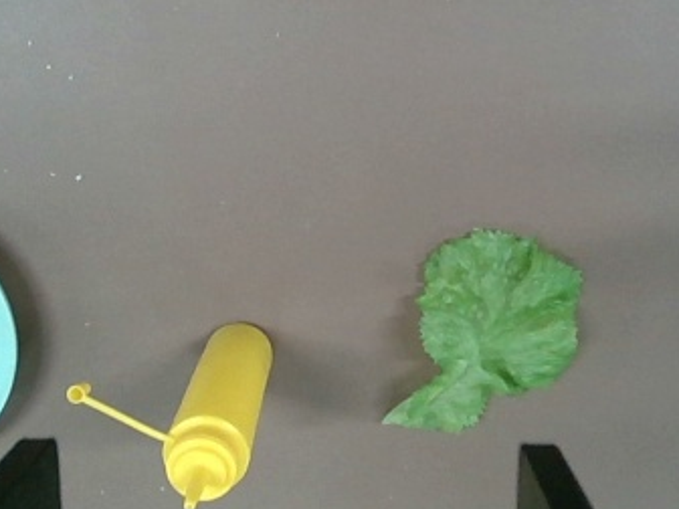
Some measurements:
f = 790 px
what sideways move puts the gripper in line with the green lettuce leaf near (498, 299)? 117 millimetres to the right, more or less.
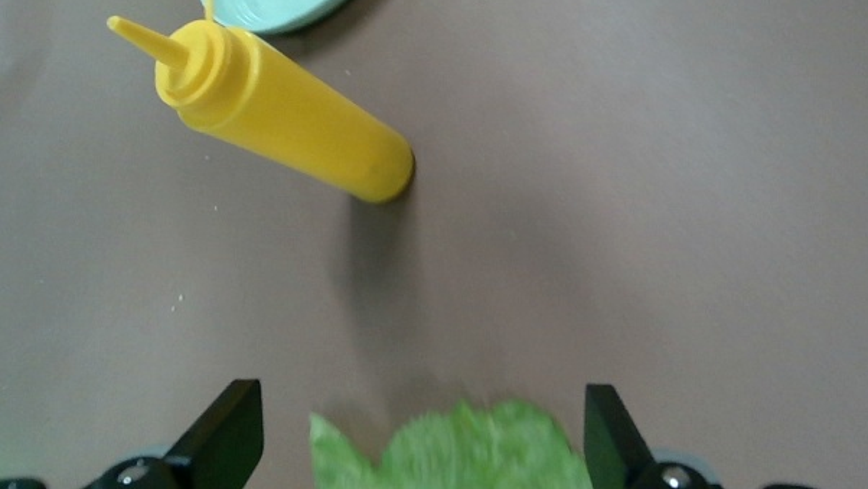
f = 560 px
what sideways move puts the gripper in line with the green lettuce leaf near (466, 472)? 12 millimetres to the right, more or less.
